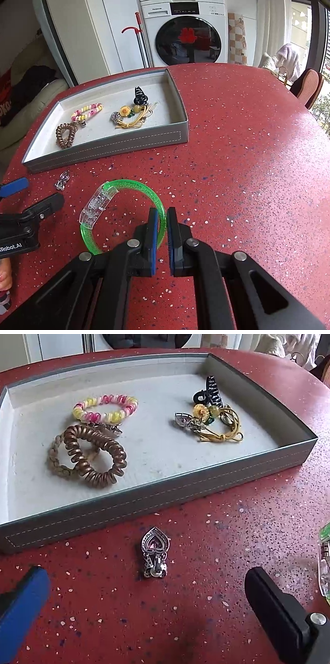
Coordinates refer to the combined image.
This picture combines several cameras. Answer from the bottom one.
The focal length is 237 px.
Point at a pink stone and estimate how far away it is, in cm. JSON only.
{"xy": [153, 551], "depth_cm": 14.9}
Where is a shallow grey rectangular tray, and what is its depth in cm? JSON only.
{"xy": [144, 499], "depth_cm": 15.0}
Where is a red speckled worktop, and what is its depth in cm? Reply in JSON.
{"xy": [106, 640], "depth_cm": 11.9}
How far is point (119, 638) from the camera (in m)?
0.120
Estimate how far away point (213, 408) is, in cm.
23.2
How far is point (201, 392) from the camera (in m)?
0.245
